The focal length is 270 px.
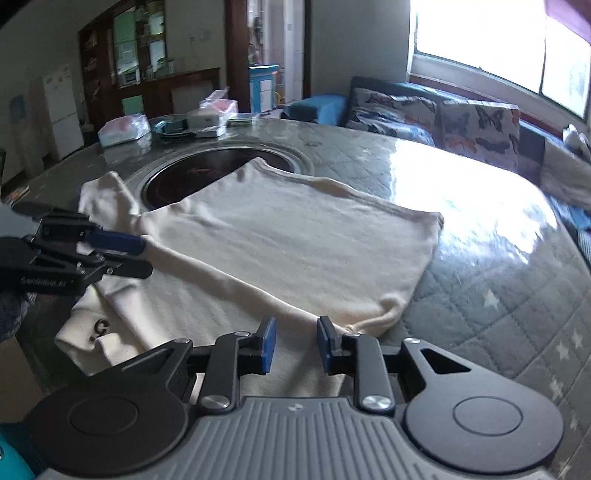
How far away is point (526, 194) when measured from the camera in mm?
395

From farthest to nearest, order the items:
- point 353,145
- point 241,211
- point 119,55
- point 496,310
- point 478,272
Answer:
point 119,55
point 353,145
point 241,211
point 478,272
point 496,310

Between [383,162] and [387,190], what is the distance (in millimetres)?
109

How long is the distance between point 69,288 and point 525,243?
486 mm

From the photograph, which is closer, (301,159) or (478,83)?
(301,159)

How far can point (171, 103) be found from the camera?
2230 mm

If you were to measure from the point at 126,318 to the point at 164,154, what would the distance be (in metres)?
0.418

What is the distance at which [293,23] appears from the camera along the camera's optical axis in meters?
3.266

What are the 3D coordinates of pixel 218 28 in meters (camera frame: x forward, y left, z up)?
(1.859, 0.735, 2.180)

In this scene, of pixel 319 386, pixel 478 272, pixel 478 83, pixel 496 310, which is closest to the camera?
pixel 319 386

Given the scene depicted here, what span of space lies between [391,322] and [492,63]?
300.9 centimetres

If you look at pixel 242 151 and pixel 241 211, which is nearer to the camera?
pixel 241 211

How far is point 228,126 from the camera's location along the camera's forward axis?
609 mm

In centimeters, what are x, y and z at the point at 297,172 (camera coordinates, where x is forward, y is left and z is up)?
(39.7, -0.3, 12.6)

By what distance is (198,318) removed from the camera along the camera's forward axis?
192 millimetres

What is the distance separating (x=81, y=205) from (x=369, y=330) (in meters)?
0.436

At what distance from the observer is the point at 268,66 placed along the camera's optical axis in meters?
2.858

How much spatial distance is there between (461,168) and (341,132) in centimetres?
27.0

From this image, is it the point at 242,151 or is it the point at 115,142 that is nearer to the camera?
the point at 242,151

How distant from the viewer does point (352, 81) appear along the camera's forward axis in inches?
68.72

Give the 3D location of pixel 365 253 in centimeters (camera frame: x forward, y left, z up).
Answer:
(24.9, -6.5, 0.3)

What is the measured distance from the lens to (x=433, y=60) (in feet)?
5.979

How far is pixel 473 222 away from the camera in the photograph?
0.304 m
